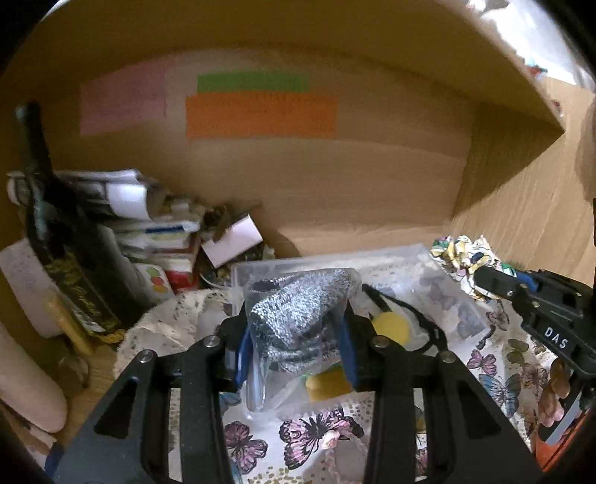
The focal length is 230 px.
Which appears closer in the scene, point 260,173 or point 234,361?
point 234,361

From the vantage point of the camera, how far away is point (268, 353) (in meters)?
0.100

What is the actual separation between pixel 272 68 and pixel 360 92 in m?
0.129

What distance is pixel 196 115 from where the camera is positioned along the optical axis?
243 mm

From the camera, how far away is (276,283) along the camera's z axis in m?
0.113

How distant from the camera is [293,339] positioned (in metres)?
0.096

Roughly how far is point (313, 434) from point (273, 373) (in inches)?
5.04

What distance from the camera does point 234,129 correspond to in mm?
268

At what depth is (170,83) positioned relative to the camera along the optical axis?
0.207 meters

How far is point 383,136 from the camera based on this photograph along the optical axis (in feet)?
1.043

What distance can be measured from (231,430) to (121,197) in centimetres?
23.7

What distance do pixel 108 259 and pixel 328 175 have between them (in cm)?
31.0

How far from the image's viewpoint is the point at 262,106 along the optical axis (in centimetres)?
25.9

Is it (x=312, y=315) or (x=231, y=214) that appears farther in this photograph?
(x=231, y=214)

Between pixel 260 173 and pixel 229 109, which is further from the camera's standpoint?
pixel 260 173

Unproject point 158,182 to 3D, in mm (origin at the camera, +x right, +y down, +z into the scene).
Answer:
(-193, -80, 267)

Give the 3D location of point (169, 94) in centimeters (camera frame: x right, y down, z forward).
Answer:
(-16.5, -18.8, 21.6)

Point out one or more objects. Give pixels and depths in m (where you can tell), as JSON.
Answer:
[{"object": "back wall", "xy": [335, 179], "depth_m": 0.342}, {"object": "grey knitted cloth", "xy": [298, 309], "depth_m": 0.099}, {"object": "dark bottle", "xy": [66, 260]}, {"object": "butterfly-print cloth", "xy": [312, 436], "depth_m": 0.154}]
